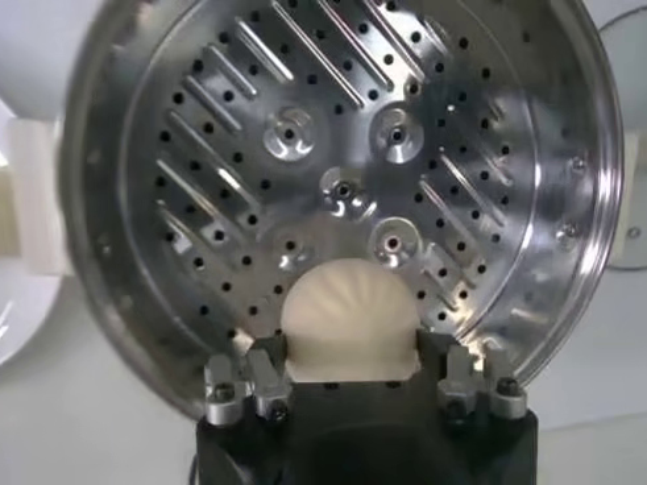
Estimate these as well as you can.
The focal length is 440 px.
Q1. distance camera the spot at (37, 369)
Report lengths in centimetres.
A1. The spot at (37, 369) sits about 44.2 centimetres away.

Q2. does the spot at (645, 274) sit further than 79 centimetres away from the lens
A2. no

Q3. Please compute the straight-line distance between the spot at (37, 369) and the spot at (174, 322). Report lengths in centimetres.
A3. Somewhere around 24.9 centimetres.

